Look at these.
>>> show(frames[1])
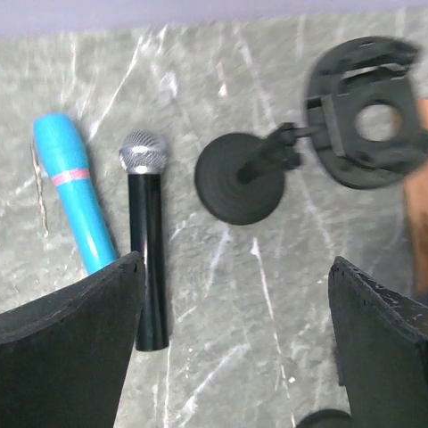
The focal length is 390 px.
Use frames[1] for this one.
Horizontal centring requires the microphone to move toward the right.
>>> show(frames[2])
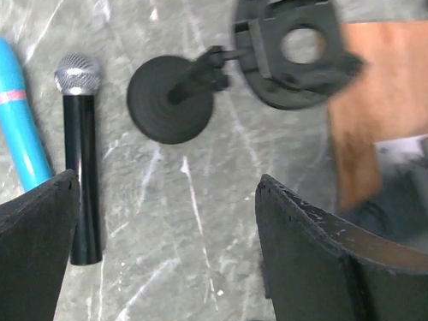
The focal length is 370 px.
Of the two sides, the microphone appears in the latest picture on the left.
